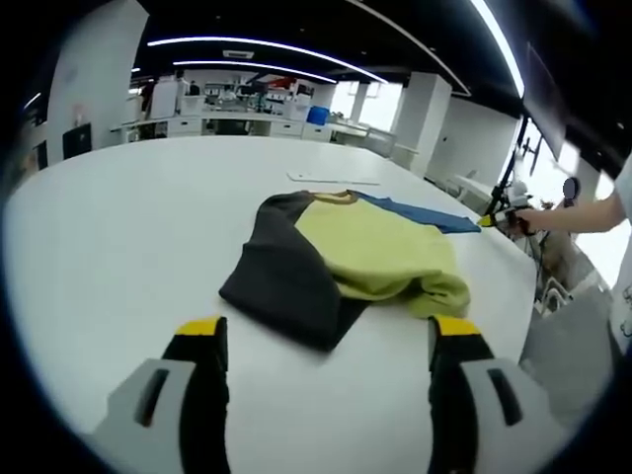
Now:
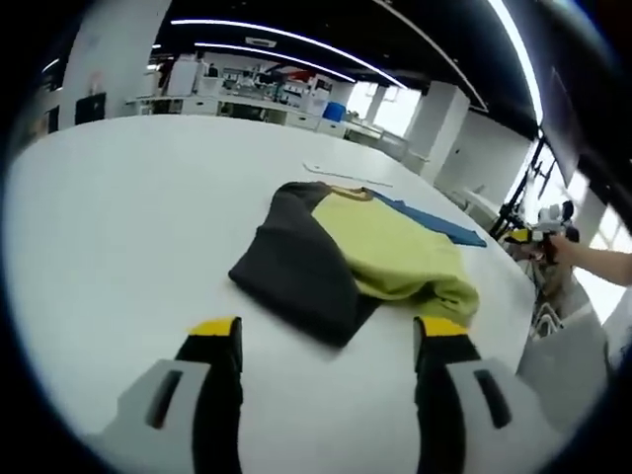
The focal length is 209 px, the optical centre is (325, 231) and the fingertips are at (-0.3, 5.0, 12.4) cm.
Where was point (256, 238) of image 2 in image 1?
[242, 255]
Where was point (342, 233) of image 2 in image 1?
[325, 241]
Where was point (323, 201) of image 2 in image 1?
[306, 211]
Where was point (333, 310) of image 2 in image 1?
[314, 318]
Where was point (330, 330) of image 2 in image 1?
[316, 337]
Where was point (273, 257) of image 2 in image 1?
[258, 272]
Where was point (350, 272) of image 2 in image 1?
[332, 278]
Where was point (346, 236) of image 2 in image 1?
[329, 243]
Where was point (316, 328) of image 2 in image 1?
[302, 336]
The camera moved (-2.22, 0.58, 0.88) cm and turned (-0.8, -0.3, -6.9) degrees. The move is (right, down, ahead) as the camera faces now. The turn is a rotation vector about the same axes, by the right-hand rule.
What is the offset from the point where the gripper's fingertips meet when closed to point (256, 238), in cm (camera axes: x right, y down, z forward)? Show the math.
Same point in image 1: (242, 255)
Lens distortion: too large to triangulate
Estimated depth ≈ 22.4 cm
Right of the camera ≈ -7.8 cm
Down from the camera ≈ 0.8 cm
From the fingertips = (right, down, depth) − fingertips = (-7.8, 0.8, 22.4) − (-0.3, 5.0, 12.4) = (-7.5, -4.2, 10.0) cm
If I closed now, would that point be between the fingertips? no
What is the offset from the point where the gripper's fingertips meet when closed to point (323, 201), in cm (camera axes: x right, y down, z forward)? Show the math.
Same point in image 1: (306, 211)
Lens distortion: small
With the camera's turn undone = (306, 211) rotated by (0.8, 0.3, 6.9) degrees = (310, 206)
Parallax in x = 310 − 323 = -13 px
Pixels from centre = 310 − 325 = -15 px
Depth = (focal length × move right − pixels from centre × move ahead) / parallax = (209 × (-2.22) − (-15) × 0.88) / (-13) = (-463.98 − (-13.2)) / (-13) = -450.78 / (-13) = 34.7 cm
Right of the camera = (x − centre x) × depth / focal length = (323 − 325) × 34.7 / 209 = -0.3 cm
Down from the camera = (y − centre y) × depth / focal length = (201 − 231) × 34.7 / 209 = -5.0 cm
From the fingertips = (right, down, depth) − fingertips = (-0.3, -5.0, 34.7) − (-0.3, 5.0, 12.4) = (0.0, -10.0, 22.3) cm
If I closed now, would that point be between the fingertips? no
